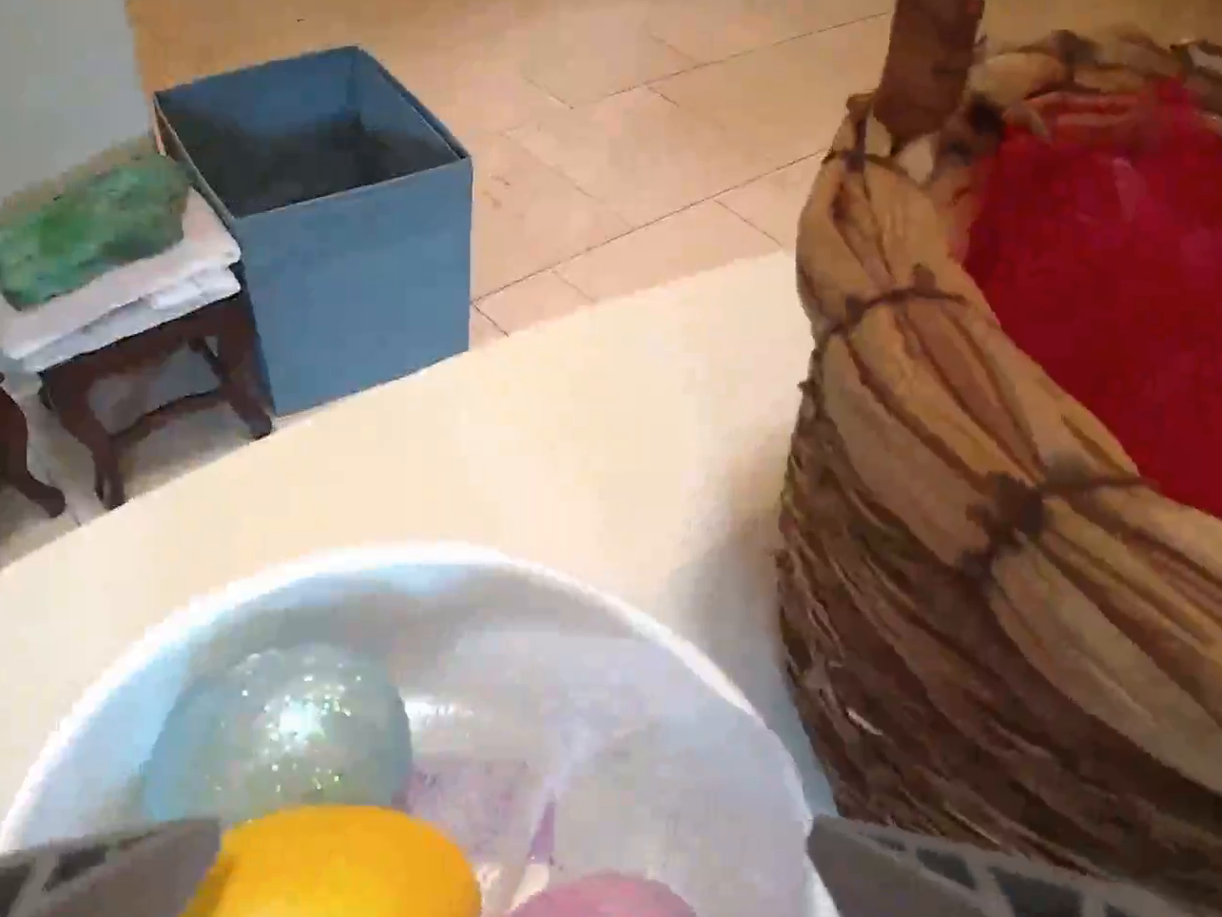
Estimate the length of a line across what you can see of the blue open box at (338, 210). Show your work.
Physical size ≈ 31.8 cm
Endpoints: (240, 251), (469, 156)
Apparent size = √((469 - 240)² + (251 - 156)²) = 248 px
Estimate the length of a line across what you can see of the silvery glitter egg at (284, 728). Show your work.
Physical size ≈ 4.6 cm
Endpoints: (154, 741), (408, 717)
Apparent size = √((408 - 154)² + (741 - 717)²) = 255 px
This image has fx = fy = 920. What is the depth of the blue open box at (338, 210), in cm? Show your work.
Distance = focal length × physical size / apparent size = 920 × 31.8 / 248 = 118.0 cm
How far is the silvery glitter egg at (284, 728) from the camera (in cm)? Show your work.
Distance = focal length × physical size / apparent size = 920 × 4.6 / 255 = 16.6 cm
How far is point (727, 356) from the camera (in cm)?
29.7
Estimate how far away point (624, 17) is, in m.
2.19
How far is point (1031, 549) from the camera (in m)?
0.11
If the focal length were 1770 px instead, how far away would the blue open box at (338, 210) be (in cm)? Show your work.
Distance = focal length × physical size / apparent size = 1770 × 31.8 / 248 = 227.0 cm
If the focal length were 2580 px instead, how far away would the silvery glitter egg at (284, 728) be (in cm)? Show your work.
Distance = focal length × physical size / apparent size = 2580 × 4.6 / 255 = 46.5 cm
